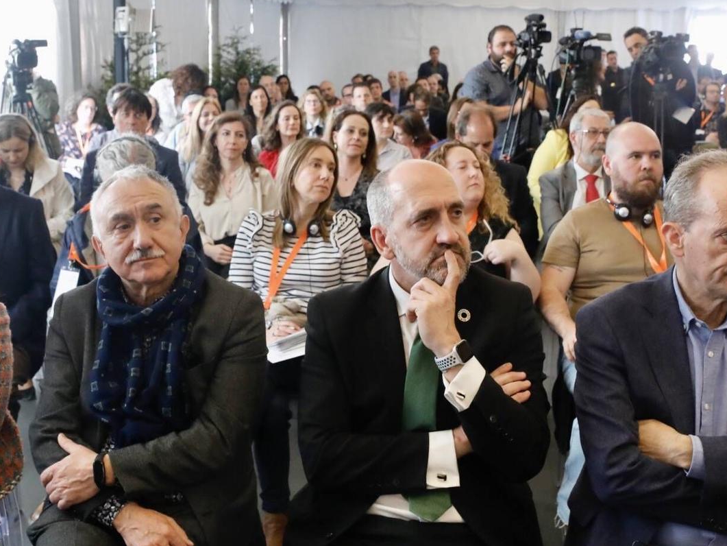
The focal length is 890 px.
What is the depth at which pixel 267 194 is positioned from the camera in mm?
4231

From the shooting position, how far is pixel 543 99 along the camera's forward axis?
209 inches

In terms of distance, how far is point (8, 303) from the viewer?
128 inches

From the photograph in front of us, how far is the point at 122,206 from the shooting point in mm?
1965

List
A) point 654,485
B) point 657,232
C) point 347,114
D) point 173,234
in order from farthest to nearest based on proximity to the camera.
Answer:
point 347,114
point 657,232
point 173,234
point 654,485

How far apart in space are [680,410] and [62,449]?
1282 mm

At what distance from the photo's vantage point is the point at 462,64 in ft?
59.2

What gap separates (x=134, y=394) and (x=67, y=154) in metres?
4.71

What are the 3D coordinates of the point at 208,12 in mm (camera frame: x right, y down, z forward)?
(-2095, -3525, 11837)

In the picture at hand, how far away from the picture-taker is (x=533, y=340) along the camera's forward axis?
6.46 ft

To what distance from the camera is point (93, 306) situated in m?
2.02

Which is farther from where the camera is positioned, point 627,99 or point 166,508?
point 627,99

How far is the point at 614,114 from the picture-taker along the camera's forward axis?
19.5 feet

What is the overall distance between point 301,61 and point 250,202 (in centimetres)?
1423

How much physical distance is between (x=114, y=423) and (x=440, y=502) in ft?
2.35

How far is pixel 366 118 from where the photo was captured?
404 centimetres

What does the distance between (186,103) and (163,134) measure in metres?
1.41

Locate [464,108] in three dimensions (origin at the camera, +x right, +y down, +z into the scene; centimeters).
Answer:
(48, -78, 425)

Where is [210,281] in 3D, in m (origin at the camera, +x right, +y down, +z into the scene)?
(-0.36, 0.02, 2.05)

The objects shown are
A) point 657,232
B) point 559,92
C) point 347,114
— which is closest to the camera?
point 657,232

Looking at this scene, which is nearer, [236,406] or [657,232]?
[236,406]

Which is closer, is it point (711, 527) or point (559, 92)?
point (711, 527)

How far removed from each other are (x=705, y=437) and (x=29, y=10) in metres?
6.55
